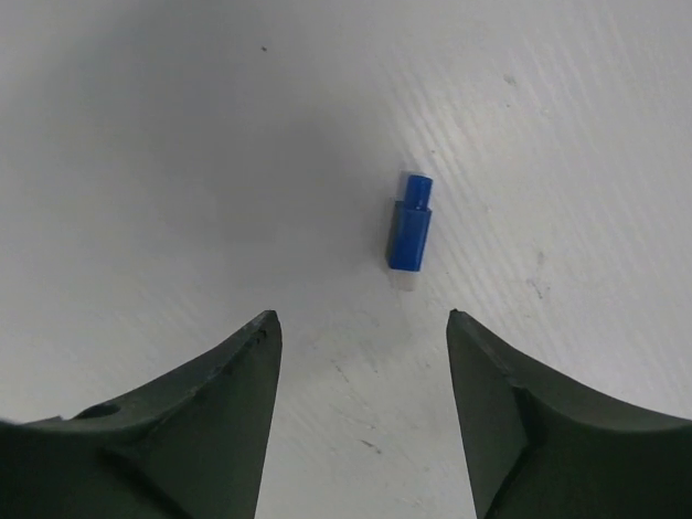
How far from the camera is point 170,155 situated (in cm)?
17.4

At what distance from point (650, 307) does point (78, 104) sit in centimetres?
24.1

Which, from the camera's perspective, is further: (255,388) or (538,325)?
(538,325)

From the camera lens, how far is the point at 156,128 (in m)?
0.170

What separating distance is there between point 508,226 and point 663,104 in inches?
2.89

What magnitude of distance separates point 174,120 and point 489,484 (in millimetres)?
150

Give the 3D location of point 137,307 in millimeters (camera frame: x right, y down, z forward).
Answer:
(-83, 19, 193)

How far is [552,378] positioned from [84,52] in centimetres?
17.2

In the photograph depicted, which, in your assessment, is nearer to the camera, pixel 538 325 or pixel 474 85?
pixel 474 85

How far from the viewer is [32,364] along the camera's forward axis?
0.655ft

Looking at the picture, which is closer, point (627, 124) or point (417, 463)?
point (627, 124)

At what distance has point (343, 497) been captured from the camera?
0.231 m

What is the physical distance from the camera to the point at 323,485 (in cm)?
22.8

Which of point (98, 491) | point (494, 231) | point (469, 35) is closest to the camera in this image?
point (98, 491)

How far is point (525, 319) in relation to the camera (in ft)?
0.663

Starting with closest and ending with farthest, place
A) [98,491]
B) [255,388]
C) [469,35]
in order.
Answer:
[98,491], [255,388], [469,35]

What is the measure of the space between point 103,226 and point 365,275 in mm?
101

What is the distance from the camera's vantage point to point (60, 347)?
198 millimetres

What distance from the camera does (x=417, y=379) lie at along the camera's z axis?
0.210 metres

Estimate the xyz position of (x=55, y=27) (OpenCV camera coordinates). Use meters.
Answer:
(-0.094, -0.076, 0.159)

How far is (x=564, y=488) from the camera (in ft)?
0.196

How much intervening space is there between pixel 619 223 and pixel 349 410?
14.0 centimetres

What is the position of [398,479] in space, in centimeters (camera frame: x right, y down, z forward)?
(2.6, 10.7, 22.9)
